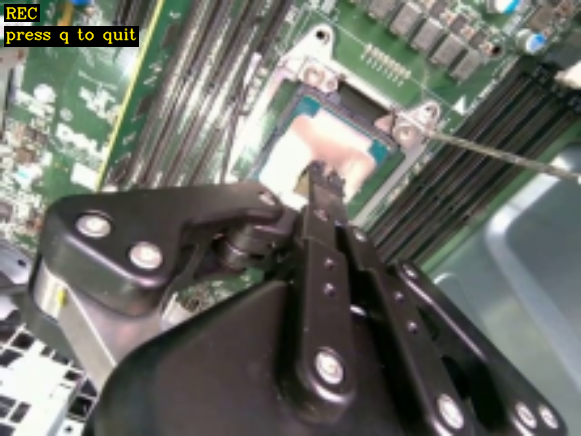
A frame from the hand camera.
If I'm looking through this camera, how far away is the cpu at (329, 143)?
Depth: 15.8cm.
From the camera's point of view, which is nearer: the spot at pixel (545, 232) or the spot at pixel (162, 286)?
That's the spot at pixel (162, 286).
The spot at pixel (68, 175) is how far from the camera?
Roughly 18.2cm from the viewpoint.
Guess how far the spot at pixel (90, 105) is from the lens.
About 16.1cm from the camera.
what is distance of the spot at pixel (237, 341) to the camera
That's 6.6cm.
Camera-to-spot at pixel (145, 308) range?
I'd estimate 6.9cm.
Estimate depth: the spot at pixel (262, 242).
Close to 11.0cm.
